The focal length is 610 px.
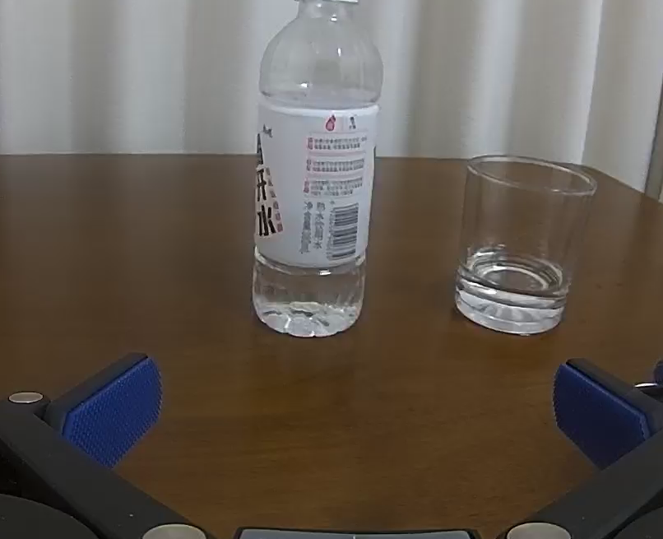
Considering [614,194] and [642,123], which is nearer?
[614,194]

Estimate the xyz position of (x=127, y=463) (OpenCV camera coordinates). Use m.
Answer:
(-0.078, 0.075, 0.219)

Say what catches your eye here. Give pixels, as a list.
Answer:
- clear glass (521,244)
- uncapped clear water bottle (317,162)

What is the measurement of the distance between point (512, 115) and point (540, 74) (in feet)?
0.211

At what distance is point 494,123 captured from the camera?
730 mm

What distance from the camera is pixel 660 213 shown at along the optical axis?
575mm

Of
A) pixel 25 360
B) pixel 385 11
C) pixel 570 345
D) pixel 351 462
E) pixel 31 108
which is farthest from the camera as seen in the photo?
pixel 385 11

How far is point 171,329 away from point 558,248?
0.210 meters

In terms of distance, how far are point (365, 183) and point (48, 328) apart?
0.180 meters

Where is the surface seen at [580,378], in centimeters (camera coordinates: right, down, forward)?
(5.2, 2.4, 12.2)

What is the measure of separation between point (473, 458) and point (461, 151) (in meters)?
0.548

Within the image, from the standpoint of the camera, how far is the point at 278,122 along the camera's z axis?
0.273 meters

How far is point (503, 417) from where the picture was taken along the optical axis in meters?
0.264

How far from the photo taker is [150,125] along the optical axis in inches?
25.19

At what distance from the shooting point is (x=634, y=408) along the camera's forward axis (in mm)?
98

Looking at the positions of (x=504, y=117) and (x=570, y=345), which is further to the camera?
(x=504, y=117)

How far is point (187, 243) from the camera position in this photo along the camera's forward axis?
41.7 centimetres

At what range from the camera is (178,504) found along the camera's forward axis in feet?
0.669
